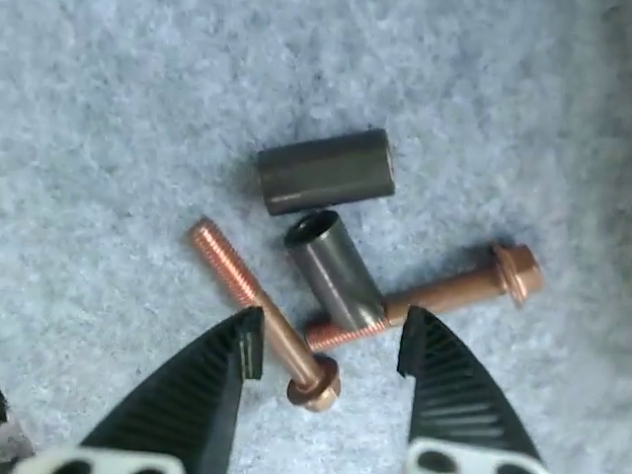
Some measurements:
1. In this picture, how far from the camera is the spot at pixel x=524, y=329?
0.148 metres
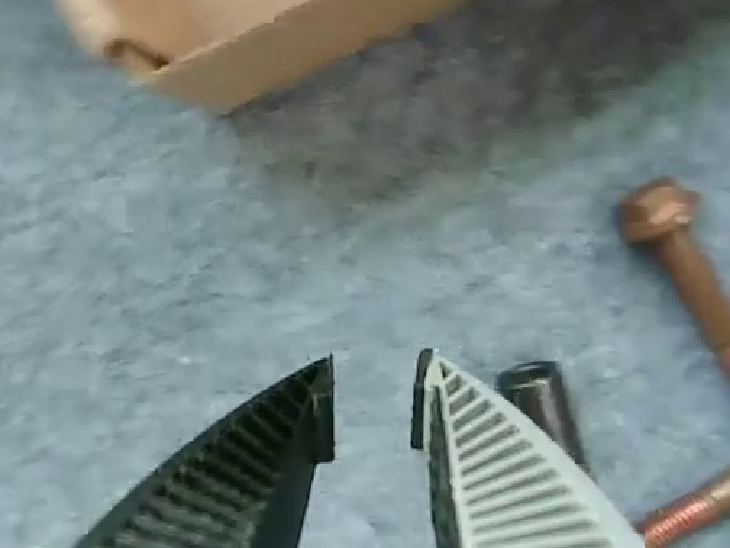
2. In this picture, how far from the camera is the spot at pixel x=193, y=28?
0.164 metres
